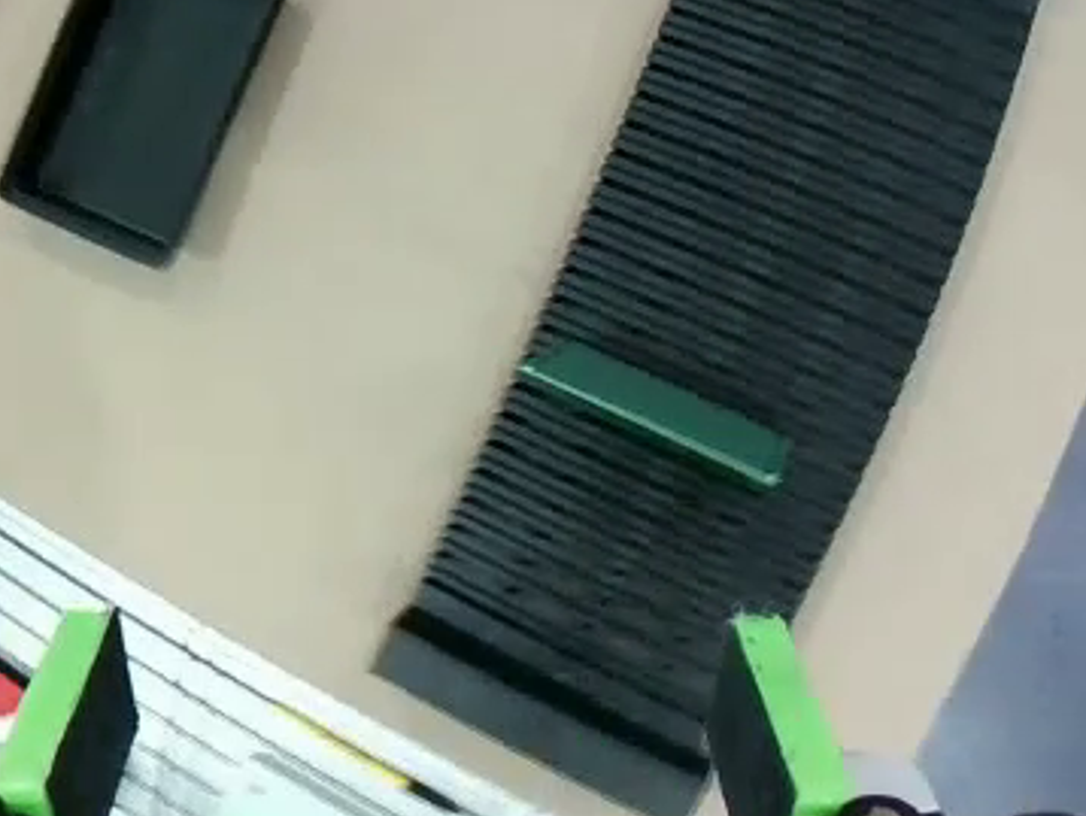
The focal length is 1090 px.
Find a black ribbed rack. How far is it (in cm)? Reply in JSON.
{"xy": [765, 241], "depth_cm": 50.7}
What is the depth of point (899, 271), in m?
0.485
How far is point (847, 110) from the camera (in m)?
0.494
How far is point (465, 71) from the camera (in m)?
0.579
